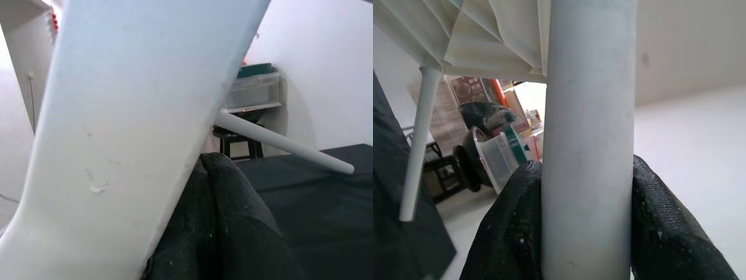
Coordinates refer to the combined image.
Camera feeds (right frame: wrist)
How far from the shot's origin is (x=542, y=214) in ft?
0.231

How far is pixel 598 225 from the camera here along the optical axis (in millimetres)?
63

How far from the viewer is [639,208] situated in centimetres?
6.7

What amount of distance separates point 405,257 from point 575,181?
1.071 meters

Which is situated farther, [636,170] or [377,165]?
[377,165]

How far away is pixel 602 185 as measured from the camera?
2.48 inches

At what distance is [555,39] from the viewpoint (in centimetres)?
6.8

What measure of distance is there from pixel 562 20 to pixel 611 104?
28 mm

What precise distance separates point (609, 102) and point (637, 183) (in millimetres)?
25

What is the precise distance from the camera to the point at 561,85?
0.221 ft

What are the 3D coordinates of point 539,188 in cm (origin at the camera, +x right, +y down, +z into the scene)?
(-0.6, 1.6, 7.2)

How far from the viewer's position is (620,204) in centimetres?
6.6

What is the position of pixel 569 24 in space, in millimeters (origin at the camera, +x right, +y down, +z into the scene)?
(3, -31, 65)

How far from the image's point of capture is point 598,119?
0.213 feet

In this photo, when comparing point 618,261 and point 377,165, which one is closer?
point 618,261
